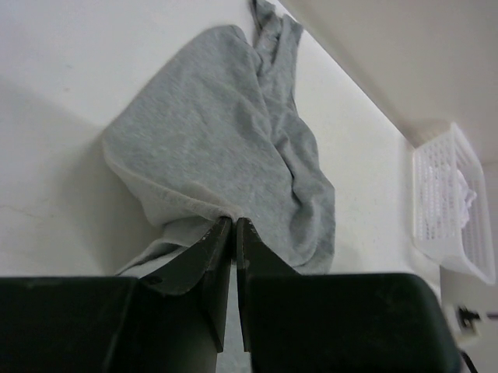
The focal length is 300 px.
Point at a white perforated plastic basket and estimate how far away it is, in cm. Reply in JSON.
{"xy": [433, 192], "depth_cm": 70.9}
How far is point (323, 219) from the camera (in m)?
0.457
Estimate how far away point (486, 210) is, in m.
0.797
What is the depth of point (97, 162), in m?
0.290
